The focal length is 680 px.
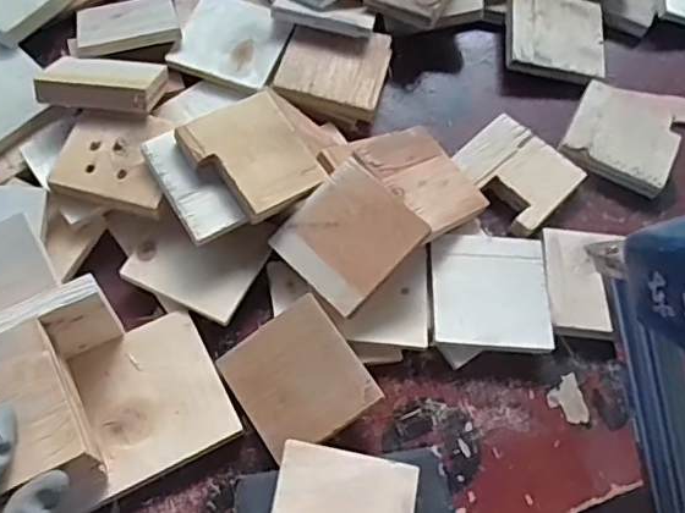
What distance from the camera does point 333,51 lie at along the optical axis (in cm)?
60.0

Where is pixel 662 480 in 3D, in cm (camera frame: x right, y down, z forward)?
(17.9, 12.6, 39.2)

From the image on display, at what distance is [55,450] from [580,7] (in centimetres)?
58.4

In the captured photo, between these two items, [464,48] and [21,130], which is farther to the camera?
[464,48]

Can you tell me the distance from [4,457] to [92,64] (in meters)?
0.335

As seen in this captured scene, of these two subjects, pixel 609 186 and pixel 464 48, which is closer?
pixel 609 186

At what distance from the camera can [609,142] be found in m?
0.604

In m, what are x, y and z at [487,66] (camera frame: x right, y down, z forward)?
(0.136, -0.179, 0.649)

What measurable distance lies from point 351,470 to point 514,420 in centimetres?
14.7

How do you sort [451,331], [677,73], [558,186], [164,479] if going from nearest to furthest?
1. [164,479]
2. [451,331]
3. [558,186]
4. [677,73]

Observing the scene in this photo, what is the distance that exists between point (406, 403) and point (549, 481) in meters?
0.112

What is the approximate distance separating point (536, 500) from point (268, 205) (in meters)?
0.281

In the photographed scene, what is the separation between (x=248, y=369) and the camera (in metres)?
0.477

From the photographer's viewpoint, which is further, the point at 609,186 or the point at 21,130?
the point at 609,186

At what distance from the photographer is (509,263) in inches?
21.20

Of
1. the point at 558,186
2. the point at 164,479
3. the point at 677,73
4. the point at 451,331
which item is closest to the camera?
the point at 164,479

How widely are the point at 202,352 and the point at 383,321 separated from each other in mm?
135

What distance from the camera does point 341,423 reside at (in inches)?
18.17

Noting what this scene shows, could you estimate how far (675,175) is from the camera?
0.612 metres

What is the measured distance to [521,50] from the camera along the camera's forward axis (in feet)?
2.060

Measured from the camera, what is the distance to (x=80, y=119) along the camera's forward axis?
0.535m

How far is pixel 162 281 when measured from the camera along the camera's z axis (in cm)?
50.1

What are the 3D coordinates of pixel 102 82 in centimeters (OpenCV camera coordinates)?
(-18.8, -13.6, 52.3)
